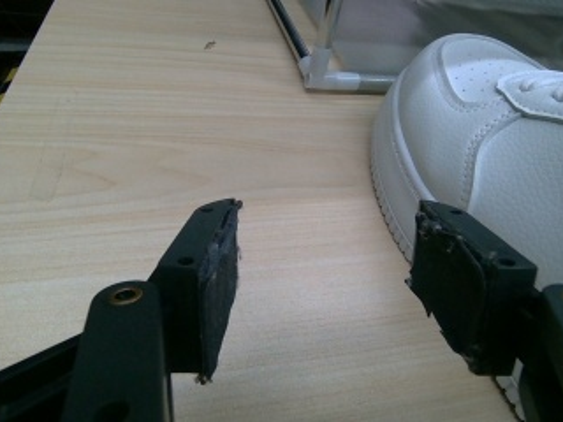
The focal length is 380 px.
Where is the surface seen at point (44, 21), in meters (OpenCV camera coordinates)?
(-0.166, -0.133, 0.272)

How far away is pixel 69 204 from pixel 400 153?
0.475ft

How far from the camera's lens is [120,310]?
0.065 metres

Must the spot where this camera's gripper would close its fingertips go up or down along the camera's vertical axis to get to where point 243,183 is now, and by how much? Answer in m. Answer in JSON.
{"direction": "up", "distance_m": 0.021}

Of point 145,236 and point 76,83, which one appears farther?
point 76,83

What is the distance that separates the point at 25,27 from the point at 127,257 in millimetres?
1621

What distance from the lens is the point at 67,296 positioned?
5.28 inches

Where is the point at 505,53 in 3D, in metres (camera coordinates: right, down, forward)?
(0.115, -0.081, 0.191)

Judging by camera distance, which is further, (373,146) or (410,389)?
(373,146)

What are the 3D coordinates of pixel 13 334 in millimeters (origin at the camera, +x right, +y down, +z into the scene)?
(-85, 39, 123)

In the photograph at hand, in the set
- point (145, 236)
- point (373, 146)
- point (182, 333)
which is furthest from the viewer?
point (373, 146)

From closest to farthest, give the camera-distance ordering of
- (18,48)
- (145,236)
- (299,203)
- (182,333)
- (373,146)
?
(182,333) → (145,236) → (299,203) → (373,146) → (18,48)

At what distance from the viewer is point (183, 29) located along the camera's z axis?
0.967 ft

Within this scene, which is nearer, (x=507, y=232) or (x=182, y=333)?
(x=182, y=333)

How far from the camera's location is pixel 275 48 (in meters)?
0.293

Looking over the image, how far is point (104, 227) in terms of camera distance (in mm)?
156

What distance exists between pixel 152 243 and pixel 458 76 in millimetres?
151

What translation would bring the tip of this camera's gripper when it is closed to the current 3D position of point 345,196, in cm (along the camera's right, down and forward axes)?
(1.9, -1.5, 7.5)

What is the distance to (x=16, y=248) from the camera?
0.144 m

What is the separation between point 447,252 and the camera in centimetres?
8.3

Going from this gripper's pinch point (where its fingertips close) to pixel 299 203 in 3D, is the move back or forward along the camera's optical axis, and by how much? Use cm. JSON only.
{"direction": "forward", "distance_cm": 6.7}

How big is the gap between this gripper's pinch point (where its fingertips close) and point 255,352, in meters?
0.048

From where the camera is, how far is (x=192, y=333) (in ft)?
0.240

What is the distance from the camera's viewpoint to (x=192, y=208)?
0.169 meters

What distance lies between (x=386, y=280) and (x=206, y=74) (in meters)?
0.177

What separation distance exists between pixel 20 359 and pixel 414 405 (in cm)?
12.4

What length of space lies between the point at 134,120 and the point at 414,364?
0.587 feet
